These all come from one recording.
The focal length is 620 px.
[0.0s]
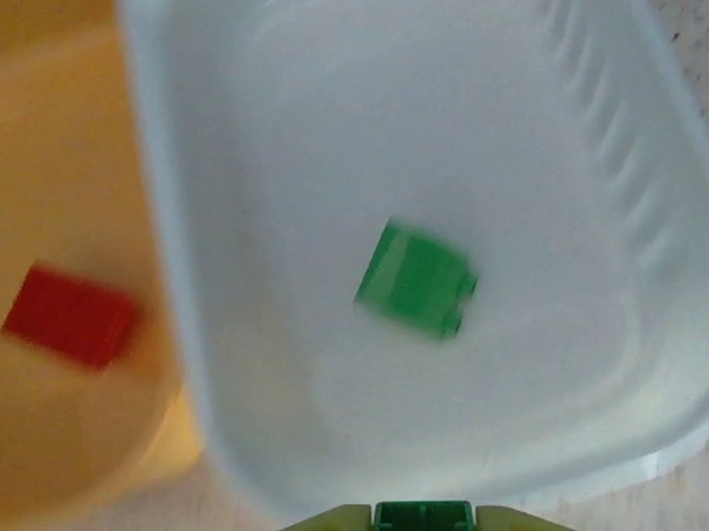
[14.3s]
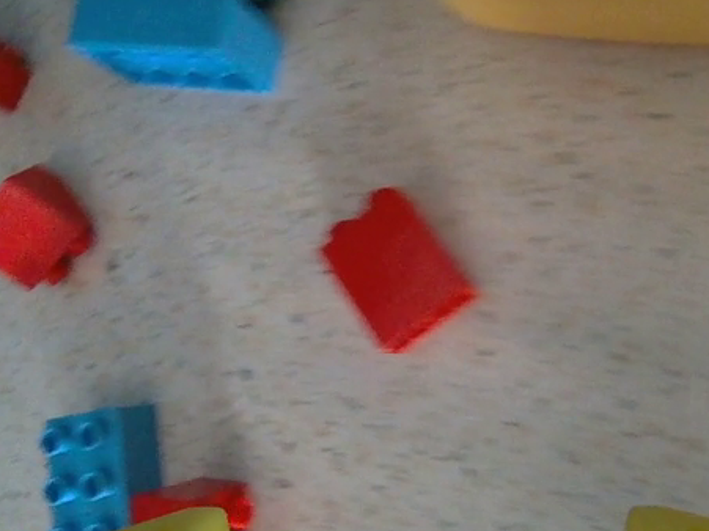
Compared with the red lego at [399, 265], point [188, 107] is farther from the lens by 60 mm.
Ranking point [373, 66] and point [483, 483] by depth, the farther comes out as point [373, 66].
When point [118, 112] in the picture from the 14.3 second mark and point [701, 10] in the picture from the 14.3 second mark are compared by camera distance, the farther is point [118, 112] in the picture from the 14.3 second mark.
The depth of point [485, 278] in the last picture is 182 mm.
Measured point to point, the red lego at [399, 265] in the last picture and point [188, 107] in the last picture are 111 mm apart.
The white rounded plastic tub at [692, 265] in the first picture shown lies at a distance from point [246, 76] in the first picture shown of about 201 mm.
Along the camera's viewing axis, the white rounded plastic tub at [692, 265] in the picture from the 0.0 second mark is 180 mm out.
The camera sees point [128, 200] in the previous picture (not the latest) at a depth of 290 mm.
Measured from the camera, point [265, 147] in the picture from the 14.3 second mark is 221 mm away.
